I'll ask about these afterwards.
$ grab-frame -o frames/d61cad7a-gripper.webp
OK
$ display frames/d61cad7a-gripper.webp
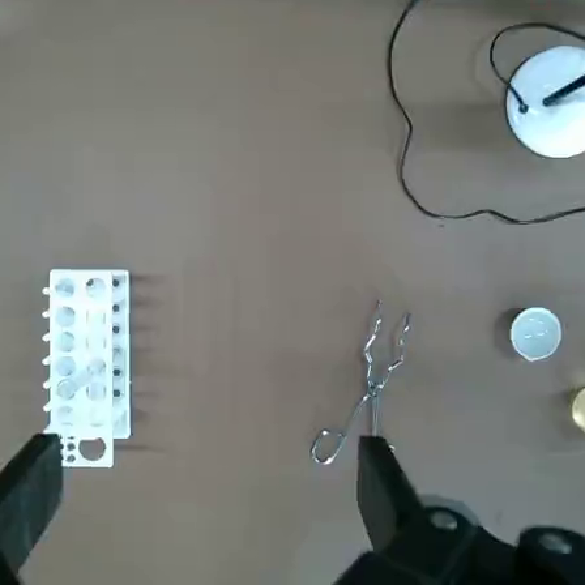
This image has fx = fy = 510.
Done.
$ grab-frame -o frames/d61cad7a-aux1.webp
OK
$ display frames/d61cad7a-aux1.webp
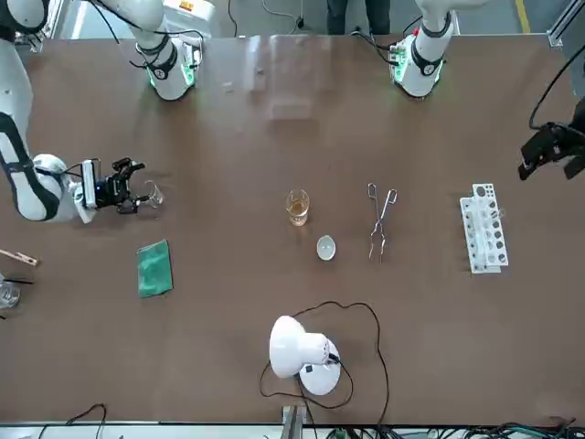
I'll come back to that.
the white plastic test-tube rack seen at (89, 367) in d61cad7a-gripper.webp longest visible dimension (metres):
0.22
